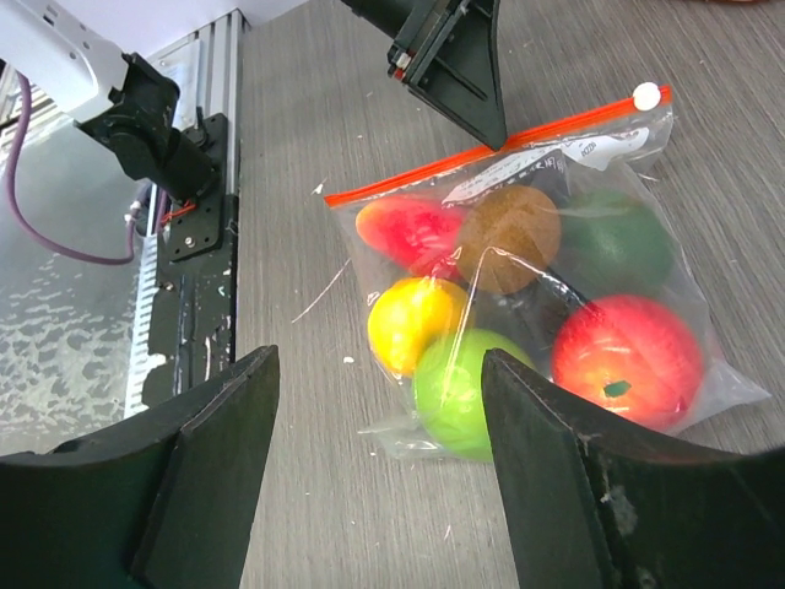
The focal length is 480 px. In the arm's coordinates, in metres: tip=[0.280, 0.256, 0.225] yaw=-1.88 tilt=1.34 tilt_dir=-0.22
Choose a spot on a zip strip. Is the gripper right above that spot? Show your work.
Zip strip: at (595, 117)
Spot straight below the gripper: (465, 434)
Error right in the picture ~ 0.104 m
Error up in the picture ~ 0.210 m
Picture right, in the arm's axes = (cos(yaw), sin(yaw)) = (cos(-1.88), sin(-1.88)) = (-0.304, -0.953)
Picture up, in the arm's axes = (-sin(yaw), cos(yaw)) = (0.953, -0.304)
Move = error right * picture right + error up * picture up = 0.104 * (-0.304, -0.953) + 0.210 * (0.953, -0.304) = (0.169, -0.163) m
Target = tip + move = (0.280, 0.256) + (0.169, -0.163) = (0.449, 0.093) m
Length of the move = sqrt(0.169**2 + (-0.163)**2) = 0.235 m
Lined up (within 0.02 m)? 0.235 >= 0.02, so no
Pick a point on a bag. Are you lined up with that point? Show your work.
Bag: at (535, 250)
Spot straight below the gripper: (465, 434)
Error right in the picture ~ 0.051 m
Error up in the picture ~ 0.106 m
Picture right, in the arm's axes = (cos(yaw), sin(yaw)) = (cos(-1.88), sin(-1.88)) = (-0.304, -0.953)
Picture up, in the arm's axes = (-sin(yaw), cos(yaw)) = (0.953, -0.304)
Move = error right * picture right + error up * picture up = 0.051 * (-0.304, -0.953) + 0.106 * (0.953, -0.304) = (0.086, -0.081) m
Target = tip + move = (0.280, 0.256) + (0.086, -0.081) = (0.366, 0.175) m
Length of the move = sqrt(0.086**2 + (-0.081)**2) = 0.118 m
Lined up (within 0.02 m)? 0.118 >= 0.02, so no
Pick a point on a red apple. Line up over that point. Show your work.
Red apple: at (628, 356)
Spot straight below the gripper: (465, 434)
Error right in the picture ~ 0.089 m
Error up in the picture ~ 0.035 m
Picture right, in the arm's axes = (cos(yaw), sin(yaw)) = (cos(-1.88), sin(-1.88)) = (-0.304, -0.953)
Picture up, in the arm's axes = (-sin(yaw), cos(yaw)) = (0.953, -0.304)
Move = error right * picture right + error up * picture up = 0.089 * (-0.304, -0.953) + 0.035 * (0.953, -0.304) = (0.006, -0.095) m
Target = tip + move = (0.280, 0.256) + (0.006, -0.095) = (0.286, 0.161) m
Length of the move = sqrt(0.006**2 + (-0.095)**2) = 0.095 m
Lined up to begin with (within 0.02 m)? 0.095 >= 0.02, so no
